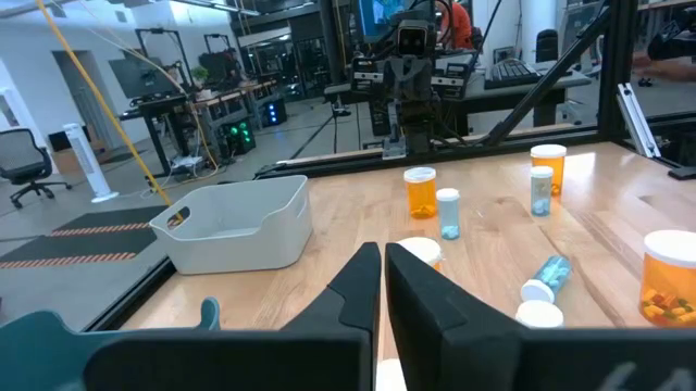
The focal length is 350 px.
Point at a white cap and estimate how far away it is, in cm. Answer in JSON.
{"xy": [539, 315], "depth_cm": 22.6}
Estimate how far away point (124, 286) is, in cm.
210.8
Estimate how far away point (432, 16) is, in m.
0.60
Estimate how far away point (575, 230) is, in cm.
41.3
